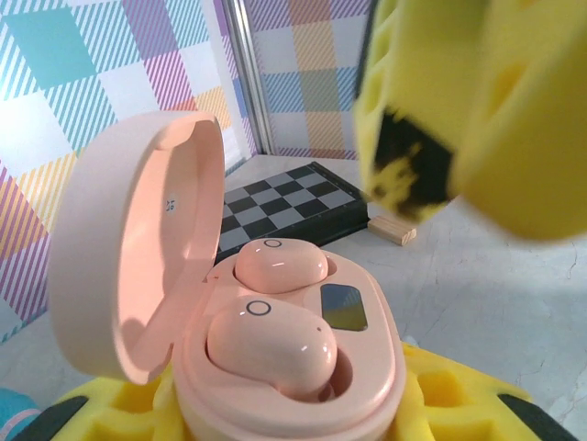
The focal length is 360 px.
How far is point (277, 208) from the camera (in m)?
0.530
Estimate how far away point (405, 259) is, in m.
0.447
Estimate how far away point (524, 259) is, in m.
0.411
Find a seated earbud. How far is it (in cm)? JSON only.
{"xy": [271, 265], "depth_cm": 7.5}
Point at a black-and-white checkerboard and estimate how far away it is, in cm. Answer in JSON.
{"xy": [292, 202], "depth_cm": 53.6}
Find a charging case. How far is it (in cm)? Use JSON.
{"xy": [103, 302], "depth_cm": 4.5}
